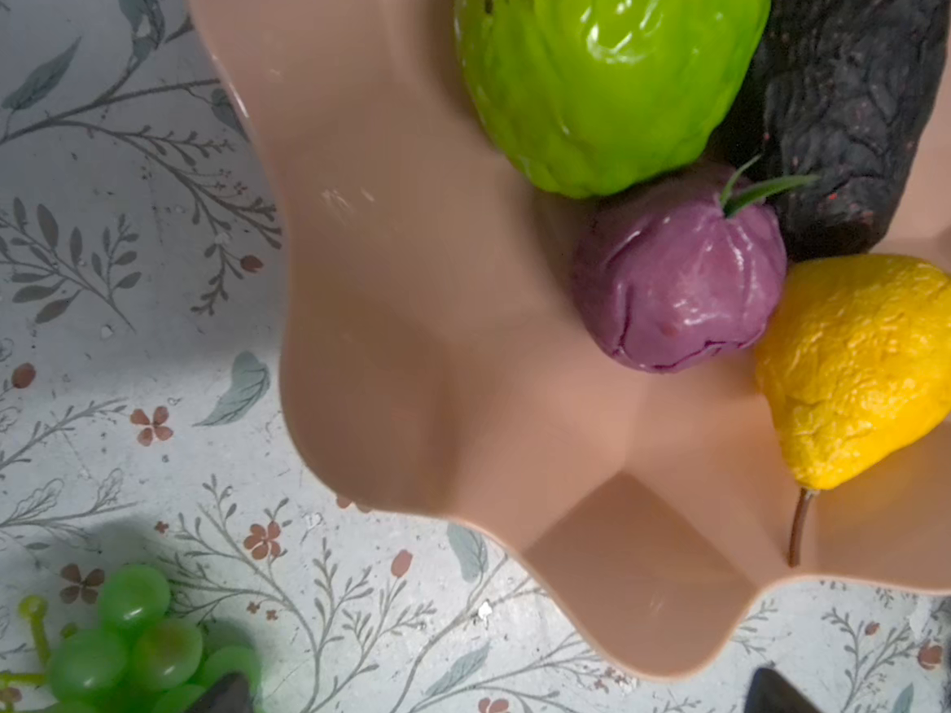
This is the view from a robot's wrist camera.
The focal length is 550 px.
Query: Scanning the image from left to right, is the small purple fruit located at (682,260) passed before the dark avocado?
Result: yes
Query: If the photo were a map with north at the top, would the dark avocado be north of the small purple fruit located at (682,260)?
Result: yes
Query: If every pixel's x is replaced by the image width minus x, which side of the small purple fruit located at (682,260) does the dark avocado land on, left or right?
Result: left
